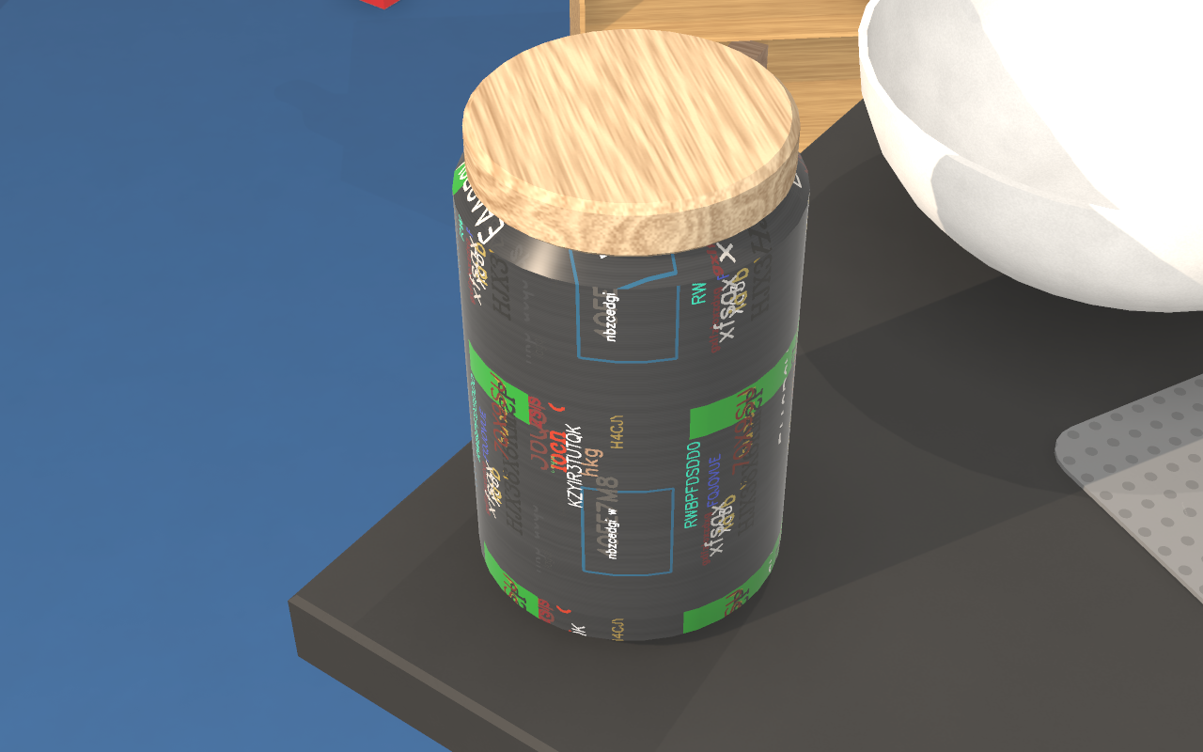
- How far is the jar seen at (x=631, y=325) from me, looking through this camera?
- approx. 16.1 in
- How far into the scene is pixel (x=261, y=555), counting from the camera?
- approx. 64.4 in
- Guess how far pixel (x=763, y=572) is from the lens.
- approx. 19.4 in
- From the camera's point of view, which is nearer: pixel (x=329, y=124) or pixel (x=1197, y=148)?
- pixel (x=1197, y=148)
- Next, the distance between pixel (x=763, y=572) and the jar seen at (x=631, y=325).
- approx. 4.5 in
